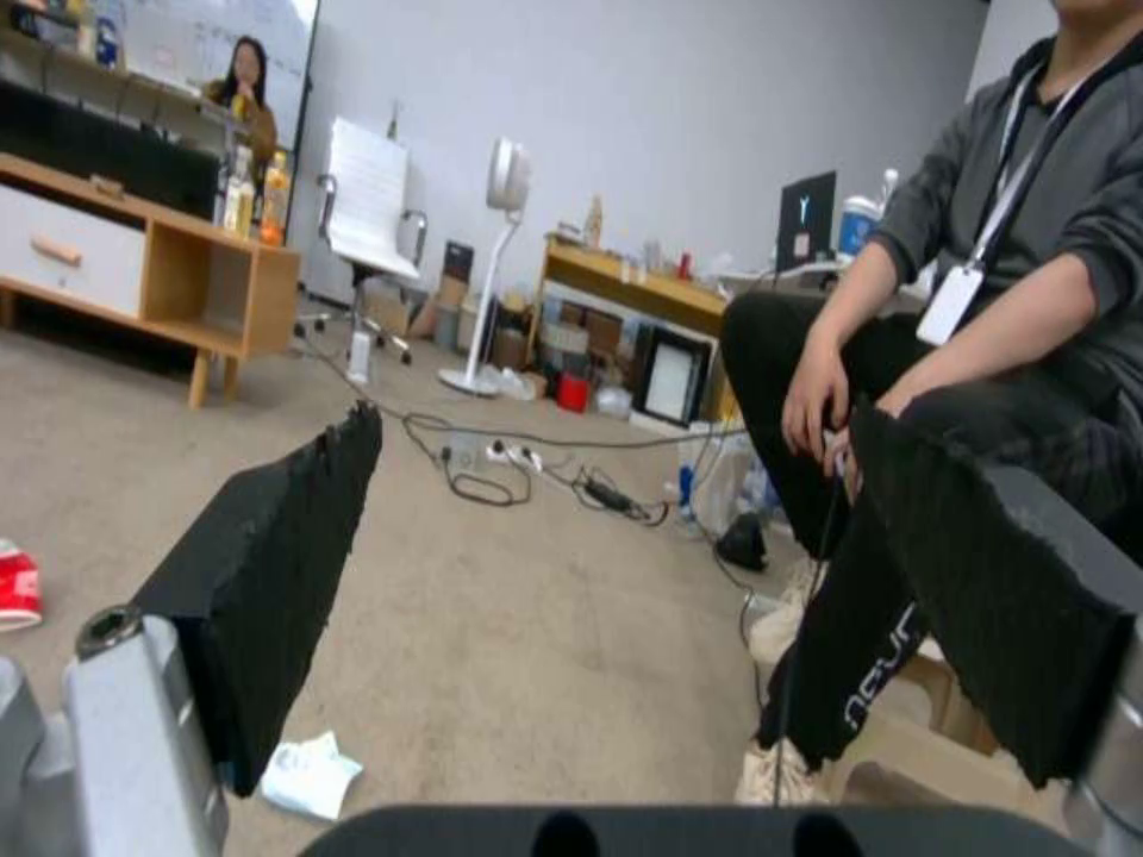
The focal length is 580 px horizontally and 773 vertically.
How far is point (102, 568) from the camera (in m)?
0.934
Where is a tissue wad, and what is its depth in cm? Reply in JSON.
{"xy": [308, 774], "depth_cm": 69.8}
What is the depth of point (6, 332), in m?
1.760
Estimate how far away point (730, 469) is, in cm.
208.6
